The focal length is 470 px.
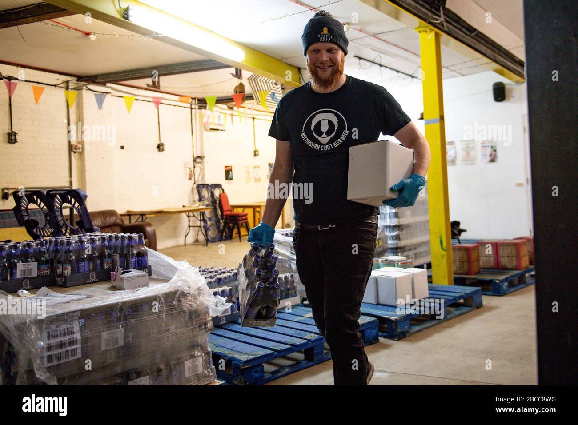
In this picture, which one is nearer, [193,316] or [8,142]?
[193,316]

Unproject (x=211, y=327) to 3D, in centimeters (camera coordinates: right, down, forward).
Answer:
(-49, 73, 297)

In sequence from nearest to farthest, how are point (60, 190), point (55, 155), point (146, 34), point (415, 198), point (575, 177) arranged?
point (575, 177) → point (415, 198) → point (60, 190) → point (146, 34) → point (55, 155)

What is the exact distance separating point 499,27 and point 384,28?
77.9 inches

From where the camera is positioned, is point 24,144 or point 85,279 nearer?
point 85,279

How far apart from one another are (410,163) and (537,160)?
75cm

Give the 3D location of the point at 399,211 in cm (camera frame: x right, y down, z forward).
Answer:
(142, -1, 600)

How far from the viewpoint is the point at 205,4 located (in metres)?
5.79

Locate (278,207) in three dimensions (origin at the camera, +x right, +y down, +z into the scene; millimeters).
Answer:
(-53, -27, 2471)

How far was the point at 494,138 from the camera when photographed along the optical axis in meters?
9.88

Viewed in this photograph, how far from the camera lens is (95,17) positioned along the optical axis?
16.5ft

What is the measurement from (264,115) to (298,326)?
11.4 metres

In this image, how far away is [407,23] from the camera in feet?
19.3

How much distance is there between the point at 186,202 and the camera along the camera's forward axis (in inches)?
468

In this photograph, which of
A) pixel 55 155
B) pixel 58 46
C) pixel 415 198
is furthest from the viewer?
pixel 55 155

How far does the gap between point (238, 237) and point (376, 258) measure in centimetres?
711

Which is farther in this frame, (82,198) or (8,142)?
(8,142)

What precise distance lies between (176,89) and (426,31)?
6709 mm

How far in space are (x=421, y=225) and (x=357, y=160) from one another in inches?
185

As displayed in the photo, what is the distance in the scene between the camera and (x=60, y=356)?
2.30m

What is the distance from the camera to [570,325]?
150cm

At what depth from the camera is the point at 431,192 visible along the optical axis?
5941 mm
